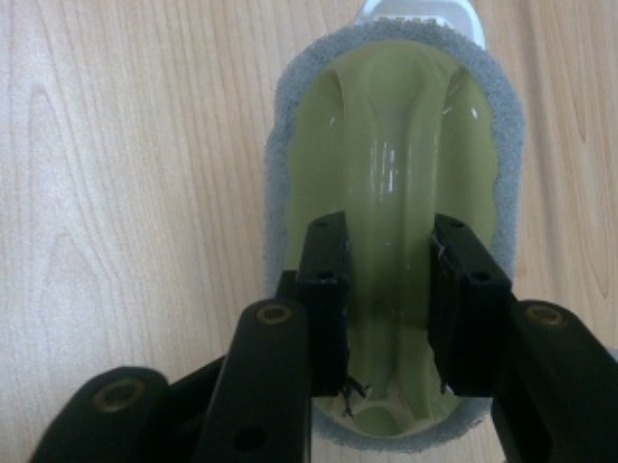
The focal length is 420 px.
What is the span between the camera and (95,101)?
0.599 ft

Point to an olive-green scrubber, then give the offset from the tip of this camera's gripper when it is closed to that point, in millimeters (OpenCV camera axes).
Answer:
(389, 124), offset (0, -30, -20)

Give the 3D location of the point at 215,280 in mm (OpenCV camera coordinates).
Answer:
(-42, 22, 193)

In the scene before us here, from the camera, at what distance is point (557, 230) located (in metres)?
0.24

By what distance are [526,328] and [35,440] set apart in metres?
0.20

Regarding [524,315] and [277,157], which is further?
[277,157]

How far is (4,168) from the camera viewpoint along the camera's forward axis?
0.573 feet

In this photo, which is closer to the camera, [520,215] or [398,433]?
[398,433]

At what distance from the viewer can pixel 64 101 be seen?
180 millimetres

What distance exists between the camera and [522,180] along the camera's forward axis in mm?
233

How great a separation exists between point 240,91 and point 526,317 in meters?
0.17

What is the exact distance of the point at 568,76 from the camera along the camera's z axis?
241 millimetres

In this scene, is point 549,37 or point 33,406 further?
point 549,37

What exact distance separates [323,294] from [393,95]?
0.05m

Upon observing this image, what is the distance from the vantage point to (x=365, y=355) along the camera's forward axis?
0.09 m

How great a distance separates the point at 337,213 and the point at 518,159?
2.13 inches

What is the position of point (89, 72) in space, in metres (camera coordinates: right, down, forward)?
(-0.091, -0.067, 0.182)

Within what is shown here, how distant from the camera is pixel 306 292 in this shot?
0.248 feet
